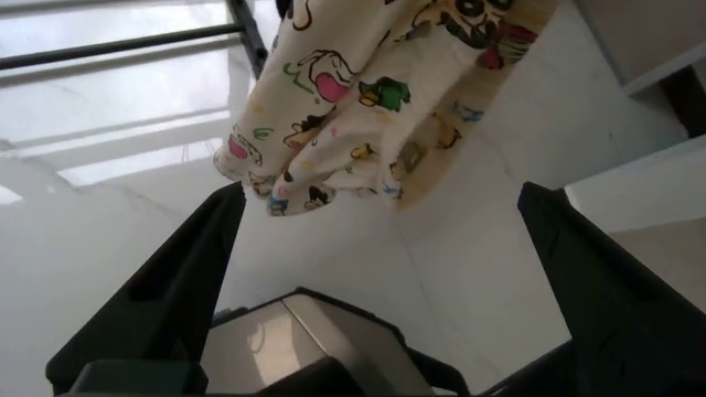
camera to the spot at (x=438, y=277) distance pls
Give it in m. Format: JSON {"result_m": 0.82}
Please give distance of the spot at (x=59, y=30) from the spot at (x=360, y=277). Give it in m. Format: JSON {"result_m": 0.76}
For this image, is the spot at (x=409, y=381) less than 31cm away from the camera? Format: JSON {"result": false}
